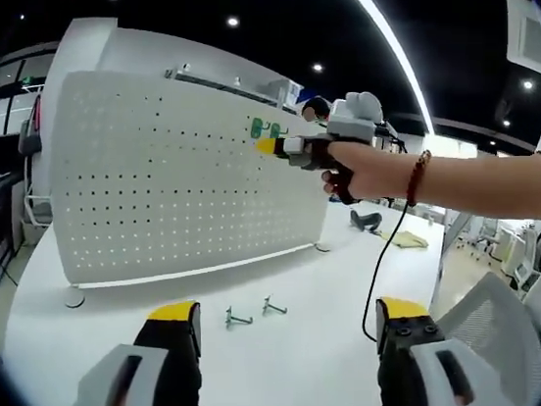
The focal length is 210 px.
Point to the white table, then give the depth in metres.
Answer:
(289,368), 0.215 metres

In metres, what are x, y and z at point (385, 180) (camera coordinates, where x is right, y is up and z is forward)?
(0.130, 0.025, 0.208)

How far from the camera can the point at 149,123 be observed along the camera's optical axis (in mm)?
279

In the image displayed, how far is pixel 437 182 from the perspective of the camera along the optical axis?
16.5cm

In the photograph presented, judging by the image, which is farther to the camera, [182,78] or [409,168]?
[182,78]

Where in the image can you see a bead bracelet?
[416, 177]

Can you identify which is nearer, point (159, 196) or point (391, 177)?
point (391, 177)

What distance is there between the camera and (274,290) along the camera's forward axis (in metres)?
0.40

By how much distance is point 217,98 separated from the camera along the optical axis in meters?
0.34

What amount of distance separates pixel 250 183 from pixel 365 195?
0.26 m

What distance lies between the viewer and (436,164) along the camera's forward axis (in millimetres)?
167

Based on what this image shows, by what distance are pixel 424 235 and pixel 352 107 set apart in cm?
113.4

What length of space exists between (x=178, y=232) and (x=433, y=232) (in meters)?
1.47

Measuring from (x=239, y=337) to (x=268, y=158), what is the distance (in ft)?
1.18

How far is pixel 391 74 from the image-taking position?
2704 mm

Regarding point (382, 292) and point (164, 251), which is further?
point (382, 292)

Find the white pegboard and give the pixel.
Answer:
[162, 191]

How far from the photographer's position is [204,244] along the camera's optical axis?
16.12 inches

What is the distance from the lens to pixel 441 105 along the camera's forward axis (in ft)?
9.32

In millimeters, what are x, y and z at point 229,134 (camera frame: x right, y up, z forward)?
(-80, 131, 381)
